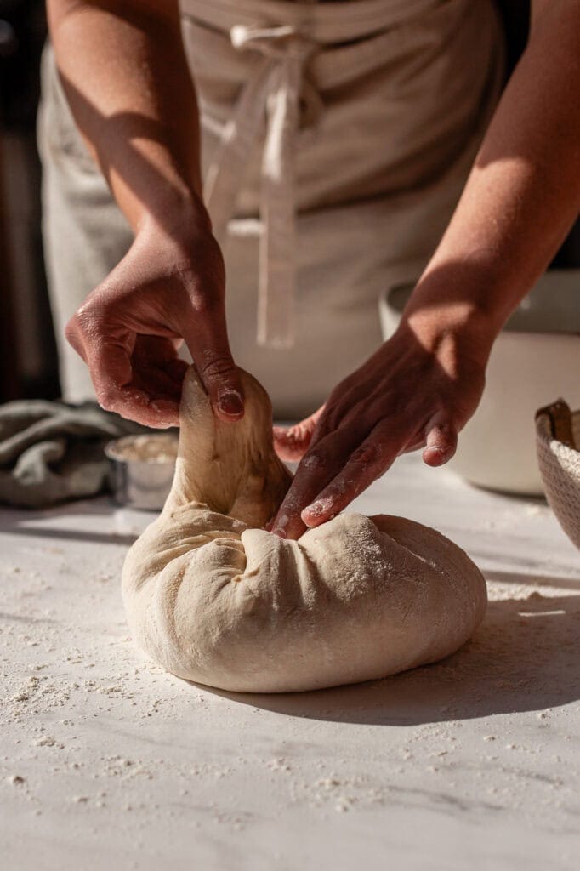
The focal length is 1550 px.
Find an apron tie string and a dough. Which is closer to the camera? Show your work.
Apron tie string: pixel (277, 166), depth ≈ 148.5 cm
Dough: pixel (282, 583), depth ≈ 100.9 cm
Comparison: 100.9 < 148.5
Answer: dough
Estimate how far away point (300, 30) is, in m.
1.48
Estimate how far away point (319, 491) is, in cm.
108.0
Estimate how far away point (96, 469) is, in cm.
139.8
